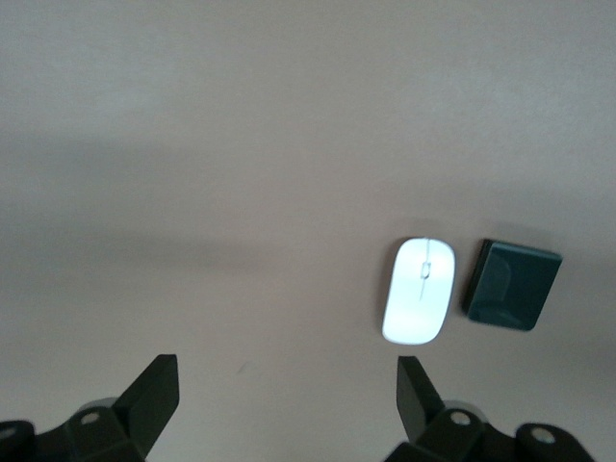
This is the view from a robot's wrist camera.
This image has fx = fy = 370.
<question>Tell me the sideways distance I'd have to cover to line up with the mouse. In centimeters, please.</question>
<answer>right 11.1</answer>
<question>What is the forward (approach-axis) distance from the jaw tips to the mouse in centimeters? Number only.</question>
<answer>18.6</answer>
